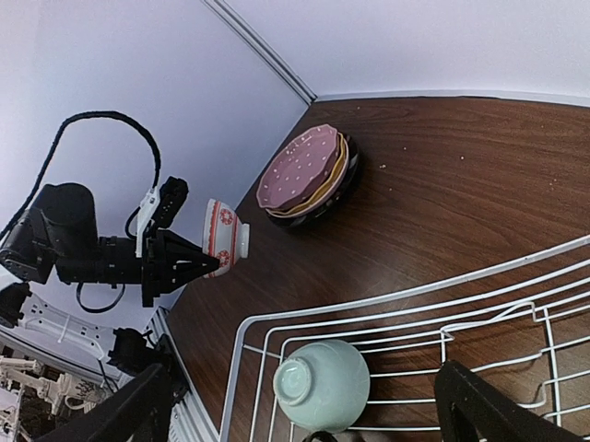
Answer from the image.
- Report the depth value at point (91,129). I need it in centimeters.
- 58.0 cm.
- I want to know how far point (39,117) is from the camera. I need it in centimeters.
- 50.0 cm.
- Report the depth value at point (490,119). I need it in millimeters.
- 404 mm.
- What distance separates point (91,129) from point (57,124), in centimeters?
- 8.5 cm.
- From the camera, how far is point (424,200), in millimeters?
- 418 mm.
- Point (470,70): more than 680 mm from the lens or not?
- No.
